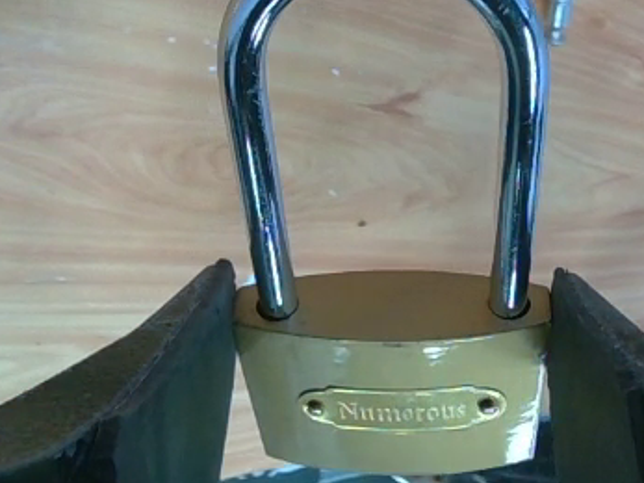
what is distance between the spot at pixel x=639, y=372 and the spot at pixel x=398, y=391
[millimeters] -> 55 mm
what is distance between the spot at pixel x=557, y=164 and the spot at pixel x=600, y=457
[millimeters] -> 313 mm
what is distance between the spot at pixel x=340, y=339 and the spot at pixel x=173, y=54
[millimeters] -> 145 mm
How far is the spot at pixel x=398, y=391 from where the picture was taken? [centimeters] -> It's about 14.2 cm away.
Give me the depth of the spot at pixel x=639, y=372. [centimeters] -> Looks like 9.4 cm.
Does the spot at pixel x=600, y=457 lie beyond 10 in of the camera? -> no
